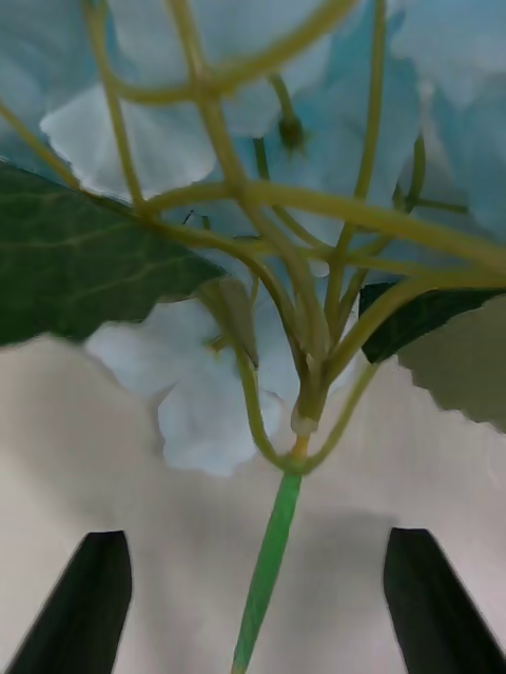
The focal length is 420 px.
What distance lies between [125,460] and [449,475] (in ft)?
0.288

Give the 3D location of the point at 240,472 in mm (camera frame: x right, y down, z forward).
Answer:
(-2, 37, 114)

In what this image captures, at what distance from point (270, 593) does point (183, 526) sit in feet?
0.097

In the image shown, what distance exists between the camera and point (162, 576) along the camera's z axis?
0.385 ft

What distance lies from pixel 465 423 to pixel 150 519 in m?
0.089

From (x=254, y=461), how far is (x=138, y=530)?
4.1 centimetres

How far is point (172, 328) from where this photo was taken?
0.118 meters

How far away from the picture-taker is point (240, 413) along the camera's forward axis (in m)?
0.115

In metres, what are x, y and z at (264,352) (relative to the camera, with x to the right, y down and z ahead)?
(0.004, 0.004, 0.114)

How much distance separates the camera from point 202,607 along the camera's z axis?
0.114 m

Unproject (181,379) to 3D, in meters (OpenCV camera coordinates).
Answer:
(-0.019, 0.012, 0.119)

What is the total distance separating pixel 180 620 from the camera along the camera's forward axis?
116 mm

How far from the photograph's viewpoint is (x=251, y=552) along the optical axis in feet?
0.367

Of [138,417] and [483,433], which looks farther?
[138,417]

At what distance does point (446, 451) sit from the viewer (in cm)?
10.2

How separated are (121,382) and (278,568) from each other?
6.8 centimetres

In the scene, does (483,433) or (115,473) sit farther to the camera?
(115,473)

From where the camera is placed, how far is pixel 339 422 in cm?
10.9

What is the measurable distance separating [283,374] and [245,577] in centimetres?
5.6

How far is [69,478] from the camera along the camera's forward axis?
4.94 inches

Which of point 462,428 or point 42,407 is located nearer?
point 462,428
